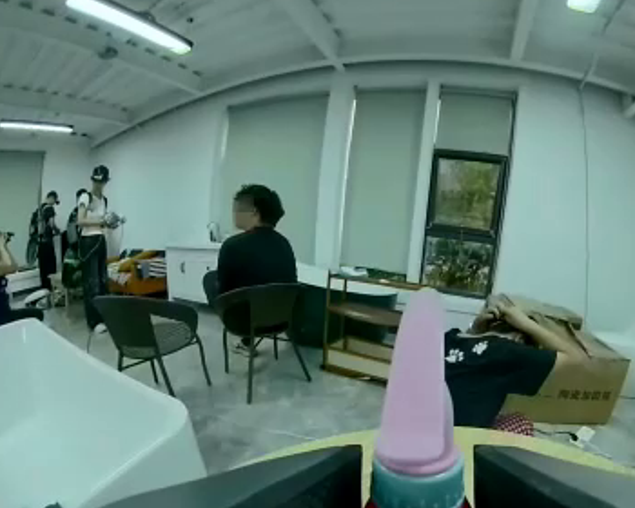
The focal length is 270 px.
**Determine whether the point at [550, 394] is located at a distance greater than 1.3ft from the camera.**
Yes

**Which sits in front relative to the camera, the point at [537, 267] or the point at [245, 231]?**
The point at [245, 231]

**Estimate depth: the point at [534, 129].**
Approx. 6.3ft

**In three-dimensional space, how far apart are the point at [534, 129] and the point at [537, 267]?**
Approx. 4.2ft

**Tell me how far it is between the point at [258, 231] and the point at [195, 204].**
Approx. 7.7ft

